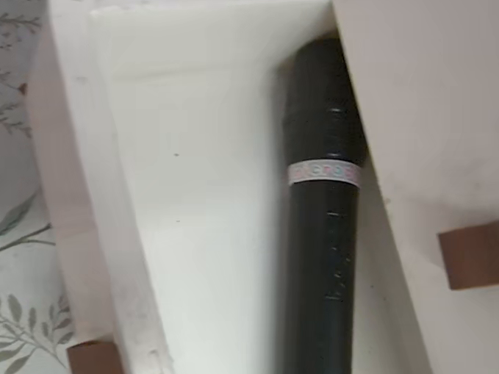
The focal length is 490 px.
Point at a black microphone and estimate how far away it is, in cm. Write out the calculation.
Position in the image: (325, 145)
Edges: (286, 298), (352, 299)
Span in the image = sqrt((352 - 286)**2 + (299 - 298)**2) = 66 px
Real span ~ 3.1 cm
Distance from the camera = focal length * real span / span in the image = 490 * 3.1 / 66 = 23.0 cm
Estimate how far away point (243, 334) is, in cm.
24.6
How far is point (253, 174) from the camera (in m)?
0.26
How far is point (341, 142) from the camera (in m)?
0.24
